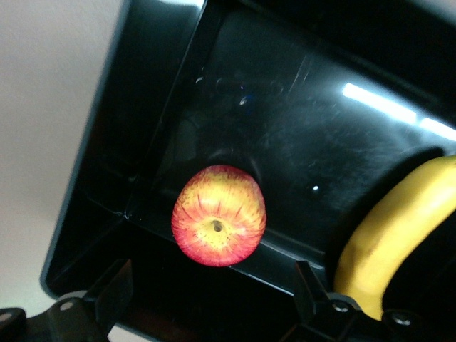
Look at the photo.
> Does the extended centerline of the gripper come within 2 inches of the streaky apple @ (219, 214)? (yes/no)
yes
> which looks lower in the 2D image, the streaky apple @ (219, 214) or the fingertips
the fingertips
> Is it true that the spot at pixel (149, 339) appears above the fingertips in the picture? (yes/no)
no
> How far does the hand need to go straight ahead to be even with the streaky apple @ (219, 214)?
around 26 millimeters
